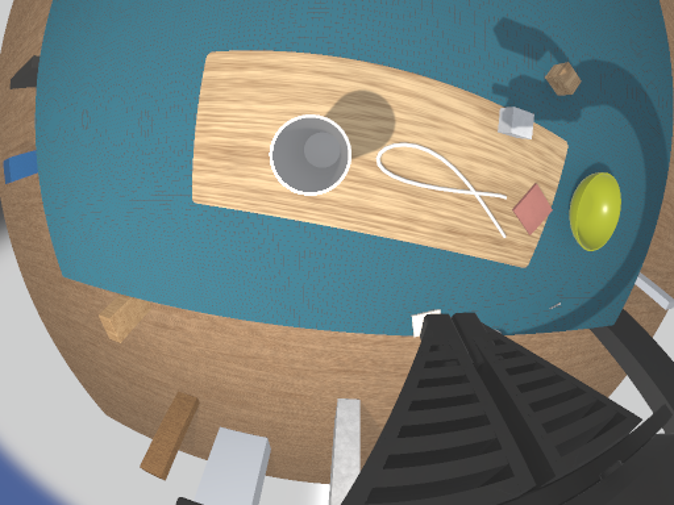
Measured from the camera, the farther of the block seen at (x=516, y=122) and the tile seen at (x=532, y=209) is the tile.
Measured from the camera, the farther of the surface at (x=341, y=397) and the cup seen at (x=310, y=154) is the surface at (x=341, y=397).
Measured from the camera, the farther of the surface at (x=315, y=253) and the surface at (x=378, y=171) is the surface at (x=315, y=253).
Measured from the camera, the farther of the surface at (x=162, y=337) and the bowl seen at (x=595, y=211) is the surface at (x=162, y=337).
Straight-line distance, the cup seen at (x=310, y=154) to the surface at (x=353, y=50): 160 millimeters.
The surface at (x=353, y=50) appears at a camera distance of 279 millimeters.
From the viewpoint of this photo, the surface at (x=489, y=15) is 229 millimeters away.
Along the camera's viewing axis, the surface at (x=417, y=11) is 244 millimeters out.
